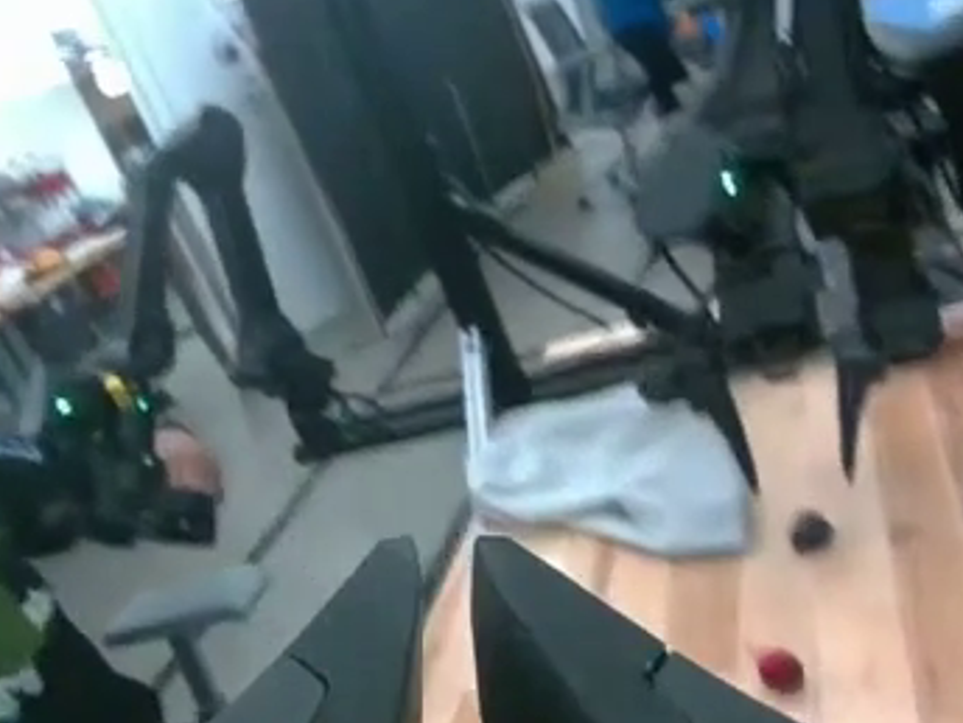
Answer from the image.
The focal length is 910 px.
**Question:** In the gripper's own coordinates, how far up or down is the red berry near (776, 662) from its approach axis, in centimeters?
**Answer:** The gripper's vertical error to the red berry near (776, 662), expressed in its own frame, is 24.0 cm down.

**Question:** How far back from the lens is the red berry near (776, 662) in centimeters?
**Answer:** The red berry near (776, 662) sits about 48.8 cm away.

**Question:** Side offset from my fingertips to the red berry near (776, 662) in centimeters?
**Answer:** 21.4 cm to the right.

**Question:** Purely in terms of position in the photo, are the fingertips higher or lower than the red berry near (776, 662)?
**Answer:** The fingertips are higher in the photo.

